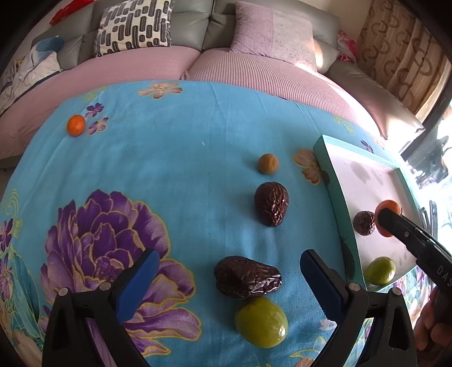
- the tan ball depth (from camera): 20 cm
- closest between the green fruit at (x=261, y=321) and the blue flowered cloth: the green fruit
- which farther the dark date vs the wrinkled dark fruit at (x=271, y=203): the wrinkled dark fruit
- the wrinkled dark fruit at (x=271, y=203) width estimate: 3 cm
